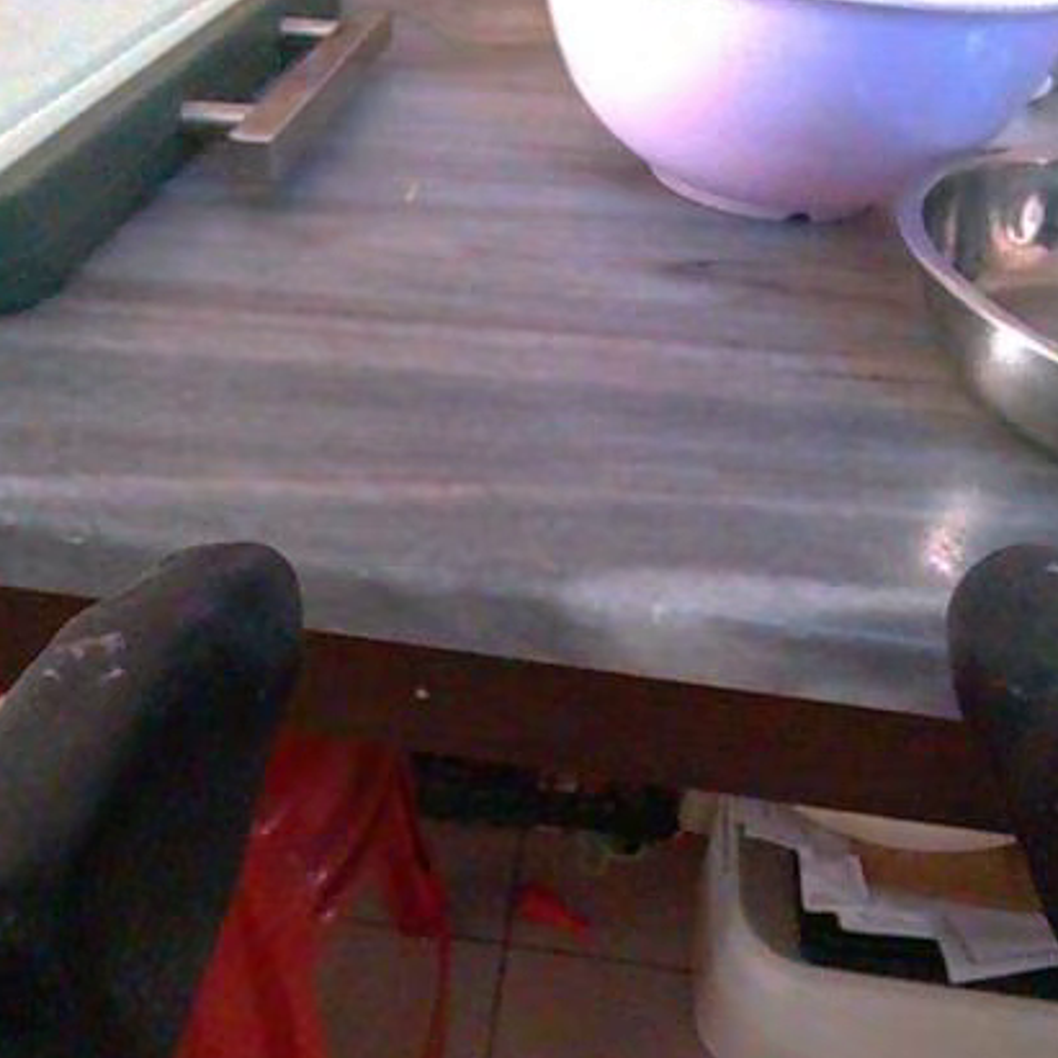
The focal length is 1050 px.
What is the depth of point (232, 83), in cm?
29.7
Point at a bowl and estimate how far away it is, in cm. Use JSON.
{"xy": [791, 70], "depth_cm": 22.8}
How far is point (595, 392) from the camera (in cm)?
20.9
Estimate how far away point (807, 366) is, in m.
0.224
